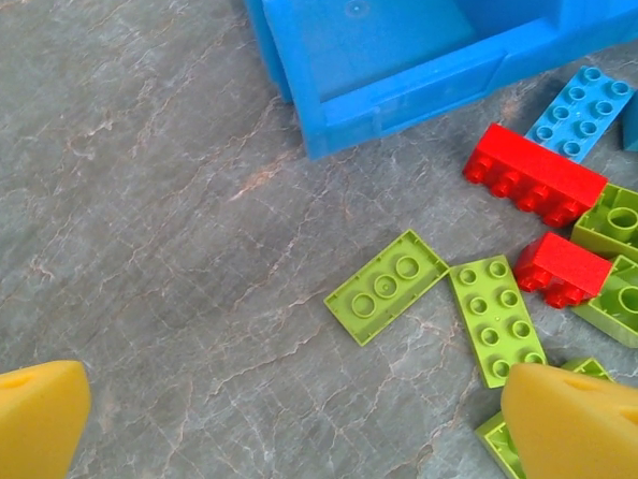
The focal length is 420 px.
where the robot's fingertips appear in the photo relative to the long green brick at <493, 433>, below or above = Above.
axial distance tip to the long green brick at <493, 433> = 0.065m.
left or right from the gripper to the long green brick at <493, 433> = Right.
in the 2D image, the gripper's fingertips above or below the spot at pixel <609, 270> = Below.
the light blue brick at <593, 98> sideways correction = Right 0.171m.
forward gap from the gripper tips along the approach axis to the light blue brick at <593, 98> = 0.182m.
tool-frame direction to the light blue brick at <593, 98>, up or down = Up.
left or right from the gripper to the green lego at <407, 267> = Right.
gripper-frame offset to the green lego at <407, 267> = Right 0.063m, down 0.052m, forward 0.133m.
